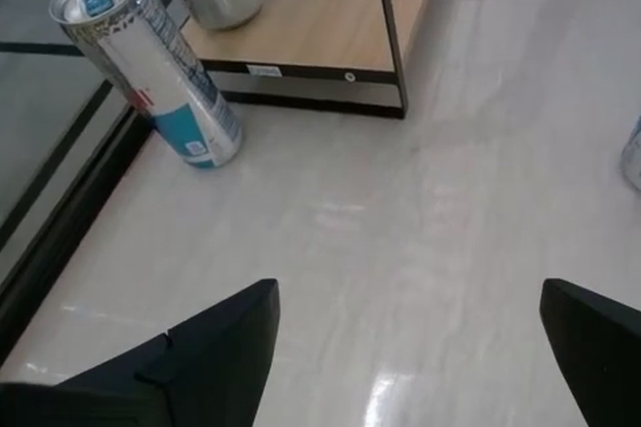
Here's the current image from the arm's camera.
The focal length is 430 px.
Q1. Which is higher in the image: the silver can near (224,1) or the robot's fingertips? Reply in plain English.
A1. In the image, the silver can near (224,1) appears higher than the robot's fingertips.

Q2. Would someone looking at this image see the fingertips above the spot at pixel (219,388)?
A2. Yes.

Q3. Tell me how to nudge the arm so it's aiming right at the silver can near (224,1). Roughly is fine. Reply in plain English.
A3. About 5 inches to the left and 4 inches up.

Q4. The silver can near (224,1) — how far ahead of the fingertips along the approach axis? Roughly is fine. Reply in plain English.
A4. 10 inches in the pointing direction.

